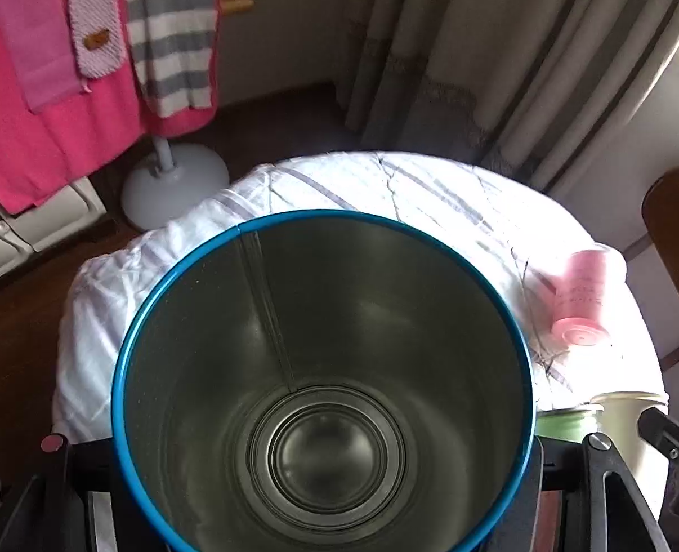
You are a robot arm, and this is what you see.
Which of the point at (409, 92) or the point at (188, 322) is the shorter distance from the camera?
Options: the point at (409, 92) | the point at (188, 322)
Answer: the point at (188, 322)
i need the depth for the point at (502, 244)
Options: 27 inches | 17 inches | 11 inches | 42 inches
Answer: 11 inches
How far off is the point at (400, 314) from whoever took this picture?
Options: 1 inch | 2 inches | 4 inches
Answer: 4 inches
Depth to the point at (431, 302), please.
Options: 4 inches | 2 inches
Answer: 4 inches
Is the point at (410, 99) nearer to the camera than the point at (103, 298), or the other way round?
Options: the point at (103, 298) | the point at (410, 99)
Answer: the point at (103, 298)
